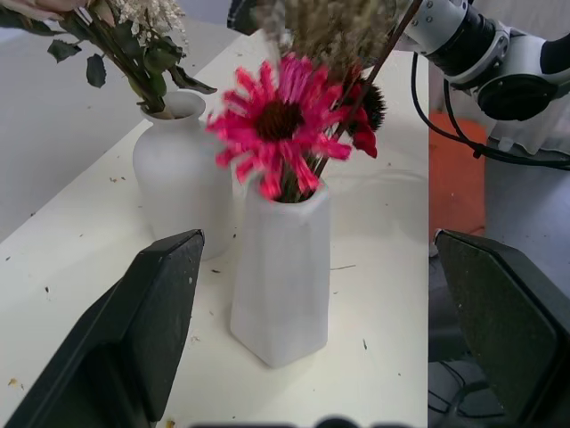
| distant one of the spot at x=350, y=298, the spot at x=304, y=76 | spot at x=350, y=298 |
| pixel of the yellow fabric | not visible |
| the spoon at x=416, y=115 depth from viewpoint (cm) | no spoon in this image |
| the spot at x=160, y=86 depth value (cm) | 22.2 |
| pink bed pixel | no pink bed visible |
